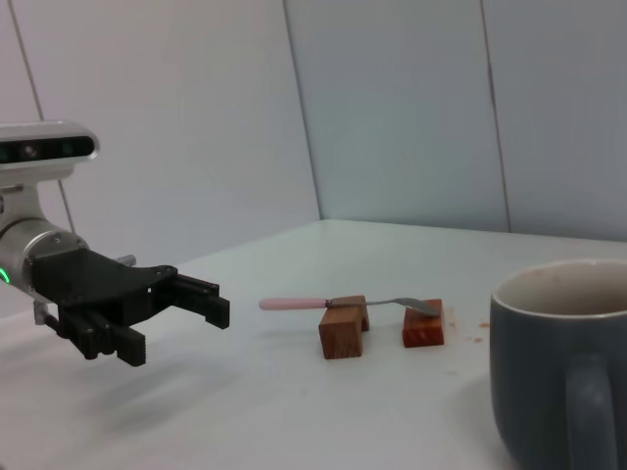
<question>What's the depth to the spot at (246, 157)?</question>
<answer>962 millimeters</answer>
<question>Range to the spot at (7, 203)?</question>
<answer>448 millimeters</answer>
<question>Estimate the camera's range to the spot at (575, 164).</question>
<answer>650 millimeters</answer>
<question>Estimate the camera's range to the spot at (335, 436).</question>
<answer>355 millimeters</answer>
<question>What's the range from the camera to the spot at (543, 148)?</question>
<answer>675 millimeters</answer>
<question>Need the closer of the spot at (420, 237) and the spot at (12, 249) to the camera.</question>
<answer>the spot at (12, 249)</answer>
<question>how far away is the spot at (246, 157) from the spot at (420, 237)</question>
<answer>329 millimeters</answer>
